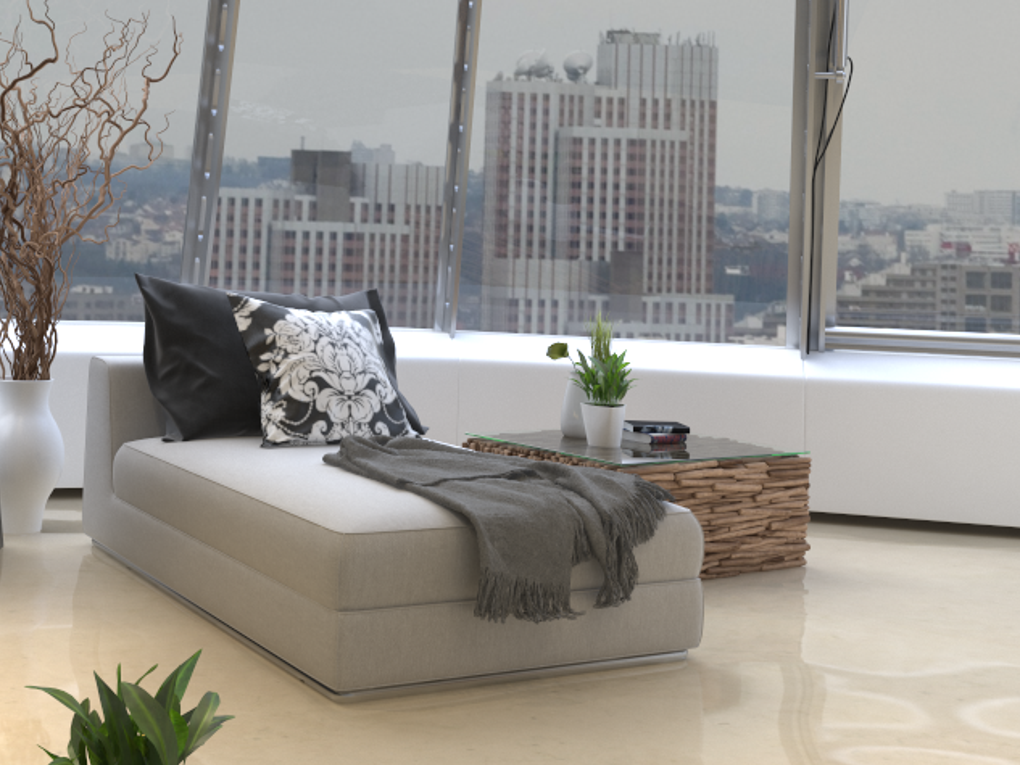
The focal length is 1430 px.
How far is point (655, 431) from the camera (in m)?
5.478
